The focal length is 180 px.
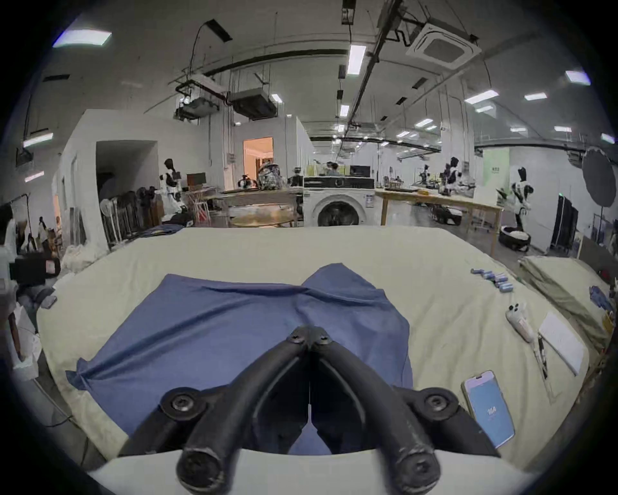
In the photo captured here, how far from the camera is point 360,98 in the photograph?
4.488m

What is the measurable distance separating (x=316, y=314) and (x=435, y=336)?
0.251 meters

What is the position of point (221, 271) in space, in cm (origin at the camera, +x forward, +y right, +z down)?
(55.1, -28.6, 7.9)

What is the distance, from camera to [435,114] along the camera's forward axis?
4.478 m

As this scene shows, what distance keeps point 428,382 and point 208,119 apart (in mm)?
7347

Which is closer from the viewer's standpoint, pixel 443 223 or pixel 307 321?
pixel 307 321

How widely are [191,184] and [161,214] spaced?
125.4 cm

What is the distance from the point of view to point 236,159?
5.800 meters

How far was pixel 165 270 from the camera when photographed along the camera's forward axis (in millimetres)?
532

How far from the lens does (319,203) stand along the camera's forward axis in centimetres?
145.1

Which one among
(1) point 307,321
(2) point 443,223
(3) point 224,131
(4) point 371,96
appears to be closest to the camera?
(1) point 307,321

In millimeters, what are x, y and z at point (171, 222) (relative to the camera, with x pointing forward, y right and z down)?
(3028, -2793, -503)

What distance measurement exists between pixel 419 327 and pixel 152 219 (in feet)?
17.800

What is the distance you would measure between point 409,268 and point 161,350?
2.265 ft

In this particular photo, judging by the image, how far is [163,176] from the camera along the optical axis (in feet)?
8.952

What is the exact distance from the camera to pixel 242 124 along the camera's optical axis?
17.528 ft

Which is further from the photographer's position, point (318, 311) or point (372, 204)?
point (372, 204)

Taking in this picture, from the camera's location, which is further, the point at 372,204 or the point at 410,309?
the point at 372,204

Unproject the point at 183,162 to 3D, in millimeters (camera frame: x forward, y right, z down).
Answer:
(4292, -3769, -2569)

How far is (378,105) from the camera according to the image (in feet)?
21.760

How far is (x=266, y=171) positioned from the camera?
1613mm

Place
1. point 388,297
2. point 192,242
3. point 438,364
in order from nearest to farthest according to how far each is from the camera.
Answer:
point 438,364, point 388,297, point 192,242

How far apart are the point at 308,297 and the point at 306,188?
1.175 meters
